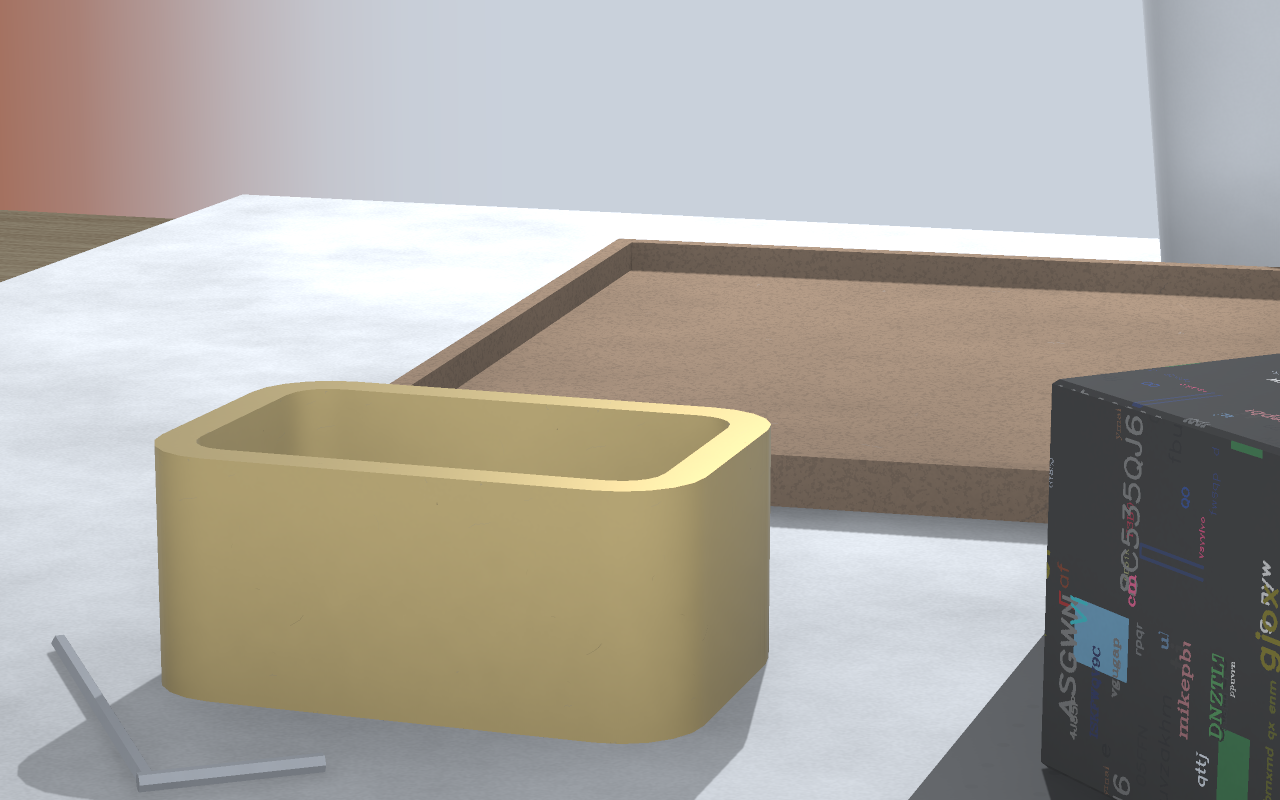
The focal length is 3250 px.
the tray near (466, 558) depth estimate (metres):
0.527
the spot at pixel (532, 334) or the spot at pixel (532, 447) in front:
spot at pixel (532, 447)
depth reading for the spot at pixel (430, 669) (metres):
0.534
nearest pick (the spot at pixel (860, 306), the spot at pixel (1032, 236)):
spot at pixel (860, 306)
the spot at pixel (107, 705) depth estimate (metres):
0.537
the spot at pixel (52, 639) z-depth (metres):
0.584
